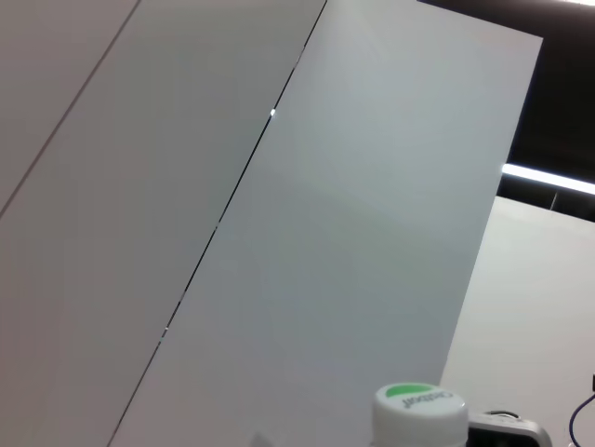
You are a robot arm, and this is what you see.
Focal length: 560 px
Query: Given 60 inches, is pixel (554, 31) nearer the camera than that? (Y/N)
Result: N
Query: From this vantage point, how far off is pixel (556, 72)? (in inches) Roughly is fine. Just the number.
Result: 117
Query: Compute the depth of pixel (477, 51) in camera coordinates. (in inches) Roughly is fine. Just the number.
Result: 40
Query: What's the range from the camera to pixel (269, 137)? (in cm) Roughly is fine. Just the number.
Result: 98
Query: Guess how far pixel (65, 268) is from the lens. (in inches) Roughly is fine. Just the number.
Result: 23
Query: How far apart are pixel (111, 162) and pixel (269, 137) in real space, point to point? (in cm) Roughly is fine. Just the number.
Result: 41
